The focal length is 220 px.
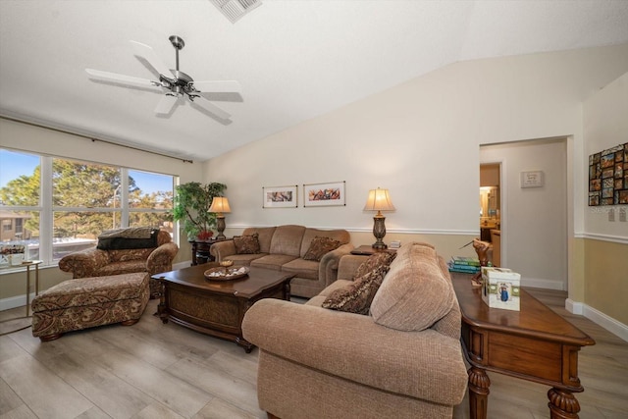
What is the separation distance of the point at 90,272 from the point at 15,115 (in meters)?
2.11

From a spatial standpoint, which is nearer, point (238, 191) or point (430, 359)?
point (430, 359)

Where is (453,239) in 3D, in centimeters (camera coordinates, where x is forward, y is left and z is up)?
(299, -186, -40)

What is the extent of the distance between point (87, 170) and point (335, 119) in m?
3.94

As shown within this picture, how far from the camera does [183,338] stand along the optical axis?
2113 mm

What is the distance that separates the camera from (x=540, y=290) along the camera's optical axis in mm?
3303

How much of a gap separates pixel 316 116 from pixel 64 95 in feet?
10.2

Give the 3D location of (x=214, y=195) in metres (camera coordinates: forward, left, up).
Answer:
(4.53, 2.01, 0.28)

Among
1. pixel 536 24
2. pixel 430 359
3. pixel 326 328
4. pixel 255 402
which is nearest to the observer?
pixel 430 359

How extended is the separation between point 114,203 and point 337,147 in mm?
3815

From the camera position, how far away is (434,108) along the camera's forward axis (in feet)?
9.98

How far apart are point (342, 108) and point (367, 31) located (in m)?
1.39

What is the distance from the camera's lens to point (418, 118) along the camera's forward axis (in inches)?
123

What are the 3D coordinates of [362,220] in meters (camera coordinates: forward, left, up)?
(3.50, -0.76, -0.17)

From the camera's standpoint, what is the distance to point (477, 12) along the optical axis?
2180 millimetres

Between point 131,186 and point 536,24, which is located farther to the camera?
point 131,186

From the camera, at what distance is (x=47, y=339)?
204 centimetres

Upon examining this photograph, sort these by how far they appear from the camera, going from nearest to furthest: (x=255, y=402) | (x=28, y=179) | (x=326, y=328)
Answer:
1. (x=326, y=328)
2. (x=255, y=402)
3. (x=28, y=179)

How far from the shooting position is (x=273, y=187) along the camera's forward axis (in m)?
4.18

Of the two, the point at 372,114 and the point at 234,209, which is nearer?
the point at 372,114

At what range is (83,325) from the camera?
7.09 ft

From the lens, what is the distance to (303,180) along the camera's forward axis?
392 cm

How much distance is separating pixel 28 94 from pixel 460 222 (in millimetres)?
5254
